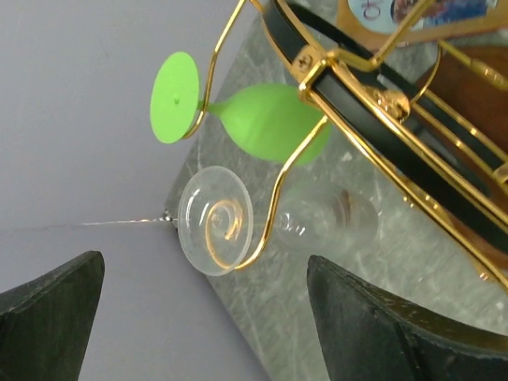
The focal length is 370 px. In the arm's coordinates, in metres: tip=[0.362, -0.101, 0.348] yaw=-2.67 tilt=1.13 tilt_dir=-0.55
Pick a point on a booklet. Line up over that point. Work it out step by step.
Booklet: pixel (370, 12)
Spot straight below the gripper: (459, 237)
Offset right in the image ≈ -0.082 m
Offset up in the image ≈ 0.261 m
Image right, in the arm's axes = (cos(yaw), sin(yaw)) = (cos(-2.67), sin(-2.67)) = (-0.891, -0.454)
Image up, in the arm's axes = (-sin(yaw), cos(yaw)) = (0.454, -0.891)
Move = offset right × image right + offset up × image up = -0.082 × (-0.891, -0.454) + 0.261 × (0.454, -0.891) = (0.192, -0.195) m
Target = tip + move = (0.362, -0.101) + (0.192, -0.195) = (0.554, -0.296) m
Distance to move = √(0.192² + (-0.195)²) = 0.274 m
Lined up already (within 0.02 m)? 0.274 ≥ 0.02, so no
